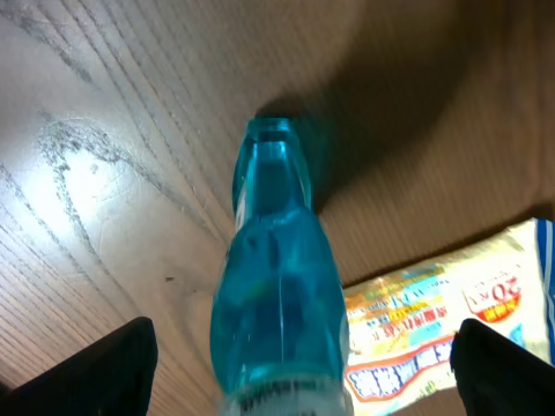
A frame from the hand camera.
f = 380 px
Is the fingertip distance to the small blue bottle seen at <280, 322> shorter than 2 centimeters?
Yes.

